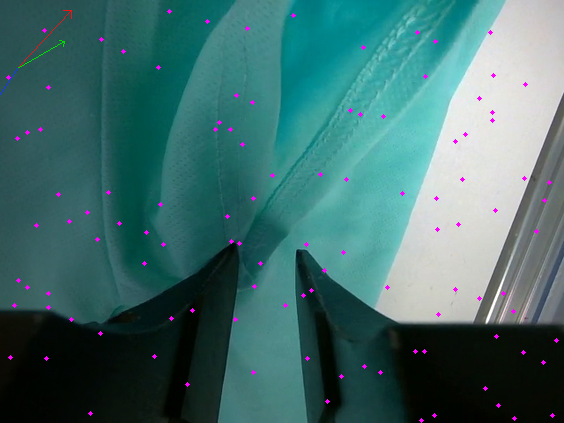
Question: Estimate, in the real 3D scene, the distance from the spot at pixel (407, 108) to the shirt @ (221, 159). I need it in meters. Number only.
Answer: 0.098

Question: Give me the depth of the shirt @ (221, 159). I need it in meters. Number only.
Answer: 0.139

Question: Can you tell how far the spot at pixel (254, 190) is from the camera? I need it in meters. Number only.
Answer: 0.148

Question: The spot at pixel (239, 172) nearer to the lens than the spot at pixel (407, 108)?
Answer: Yes.

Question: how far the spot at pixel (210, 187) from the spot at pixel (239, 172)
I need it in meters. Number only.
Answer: 0.014

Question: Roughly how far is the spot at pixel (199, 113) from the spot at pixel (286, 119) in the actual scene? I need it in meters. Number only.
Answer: 0.038

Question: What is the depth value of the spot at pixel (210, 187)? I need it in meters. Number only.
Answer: 0.139

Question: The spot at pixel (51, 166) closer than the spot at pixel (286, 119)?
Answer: Yes.

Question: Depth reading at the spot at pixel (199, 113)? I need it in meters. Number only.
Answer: 0.131

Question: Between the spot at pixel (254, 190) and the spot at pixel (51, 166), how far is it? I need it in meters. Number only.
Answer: 0.076

